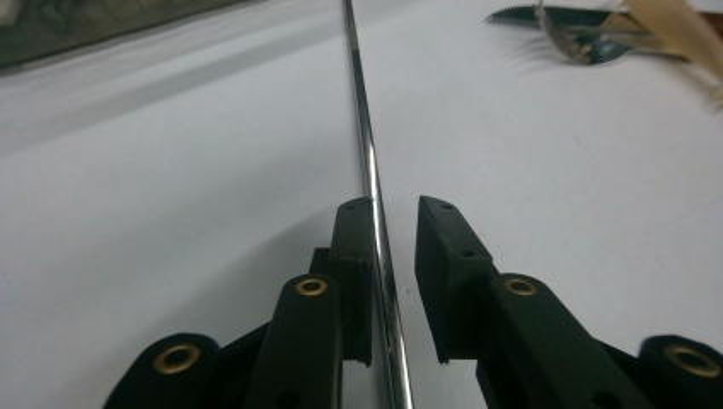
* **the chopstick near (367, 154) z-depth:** 14.2cm
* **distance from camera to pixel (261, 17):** 16.3cm
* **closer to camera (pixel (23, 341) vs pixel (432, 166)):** pixel (23, 341)
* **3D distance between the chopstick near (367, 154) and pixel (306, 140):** 2.4cm
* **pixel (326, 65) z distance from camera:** 15.7cm
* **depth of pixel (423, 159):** 14.5cm
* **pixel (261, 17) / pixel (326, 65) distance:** 3.8cm
